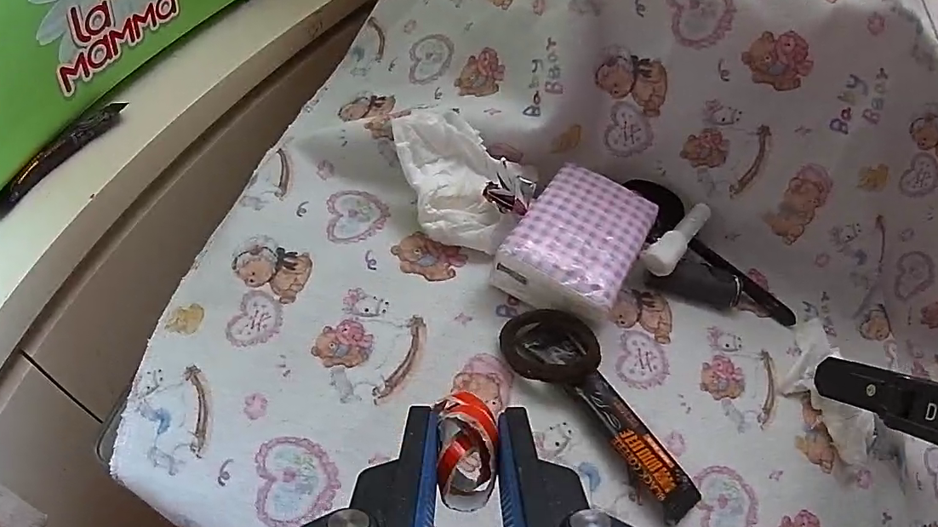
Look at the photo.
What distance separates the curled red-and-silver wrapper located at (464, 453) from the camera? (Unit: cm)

10.8 centimetres.

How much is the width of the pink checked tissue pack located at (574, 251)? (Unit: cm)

5.2 centimetres.

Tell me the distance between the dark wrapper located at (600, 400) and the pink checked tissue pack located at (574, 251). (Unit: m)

0.062 metres.

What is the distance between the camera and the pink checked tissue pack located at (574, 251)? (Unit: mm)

214 millimetres.

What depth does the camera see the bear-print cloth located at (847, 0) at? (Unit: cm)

15.8 centimetres.

